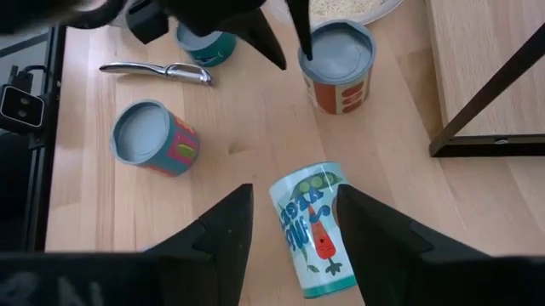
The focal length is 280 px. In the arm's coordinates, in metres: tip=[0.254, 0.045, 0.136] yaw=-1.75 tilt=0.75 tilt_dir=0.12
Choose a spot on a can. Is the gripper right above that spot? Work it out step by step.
Can: pixel (338, 65)
Going straight down, the gripper lands at: (321, 222)
Error right in the image: about 0.021 m
Error up in the image: about 0.125 m
Image right, in the arm's axes = (cos(yaw), sin(yaw)) = (cos(-1.75), sin(-1.75)) = (-0.178, -0.984)
Image up, in the arm's axes = (-sin(yaw), cos(yaw)) = (0.984, -0.178)
Move = error right * image right + error up * image up = 0.021 * (-0.178, -0.984) + 0.125 * (0.984, -0.178) = (0.119, -0.043) m
Goal = tip + move = (0.254, 0.045) + (0.119, -0.043) = (0.373, 0.002) m
Distance to move = sqrt(0.119^2 + (-0.043)^2) = 0.127 m
Lined up (within 0.02 m)? 0.127 >= 0.02, so no
